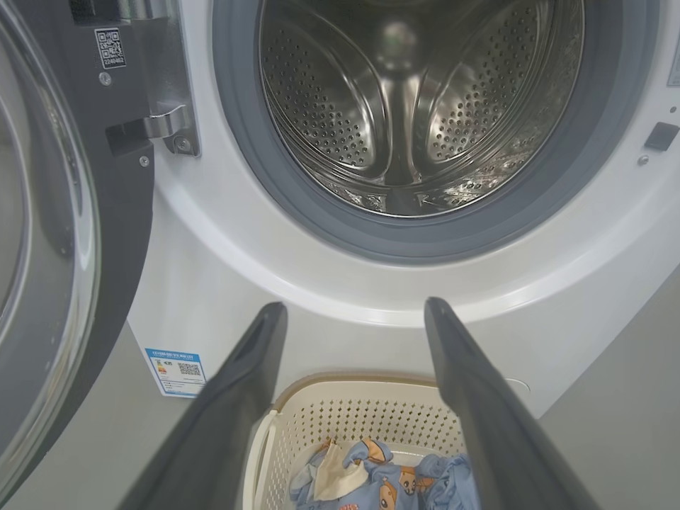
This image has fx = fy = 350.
<question>Check whether the distance from the camera to the spot at pixel [593, 103] is below 0.42 metres. Answer in JSON.</question>
<answer>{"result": true}</answer>
<question>Check whether the distance from the camera to the spot at pixel [386, 304] is below 0.7 metres. Answer in JSON.</question>
<answer>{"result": true}</answer>
<question>Check whether the distance from the camera to the spot at pixel [588, 204] is below 0.1 metres. Answer in JSON.</question>
<answer>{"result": false}</answer>
<question>Check whether the distance from the camera to the spot at pixel [230, 316] is below 0.2 metres. Answer in JSON.</question>
<answer>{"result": false}</answer>
<question>Check whether the distance from the camera to the spot at pixel [399, 474] is below 0.81 metres. Answer in JSON.</question>
<answer>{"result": true}</answer>
<question>Check whether the distance from the camera to the spot at pixel [253, 127] is below 0.1 metres. Answer in JSON.</question>
<answer>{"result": false}</answer>
<question>Quick one: depth of the spot at pixel [488, 87], in m? No need to be exact. Answer in JSON.</question>
<answer>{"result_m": 0.52}</answer>
